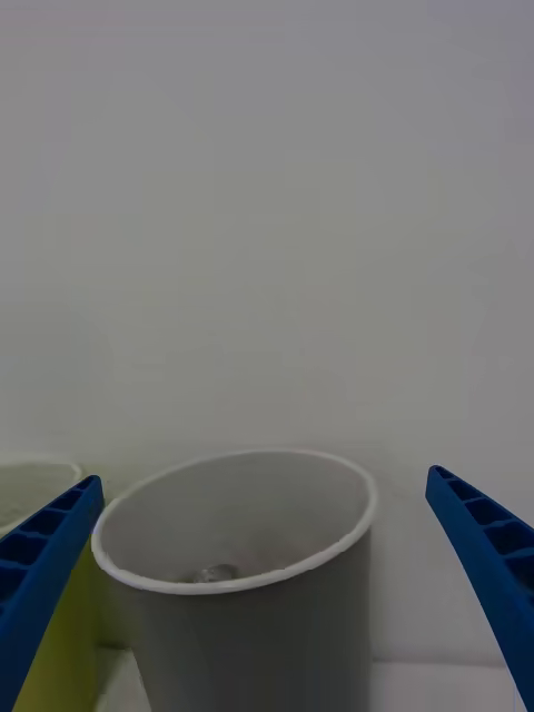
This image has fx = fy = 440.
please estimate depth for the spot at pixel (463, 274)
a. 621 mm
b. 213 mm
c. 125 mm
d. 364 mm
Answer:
d.
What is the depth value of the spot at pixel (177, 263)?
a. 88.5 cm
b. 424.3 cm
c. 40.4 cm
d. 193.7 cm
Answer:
c.
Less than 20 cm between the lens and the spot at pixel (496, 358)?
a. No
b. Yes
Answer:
a.
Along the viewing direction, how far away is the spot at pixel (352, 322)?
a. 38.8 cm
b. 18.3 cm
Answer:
a.
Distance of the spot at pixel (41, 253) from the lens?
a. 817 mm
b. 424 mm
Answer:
b.
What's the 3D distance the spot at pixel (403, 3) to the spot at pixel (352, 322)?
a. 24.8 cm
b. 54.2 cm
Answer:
a.
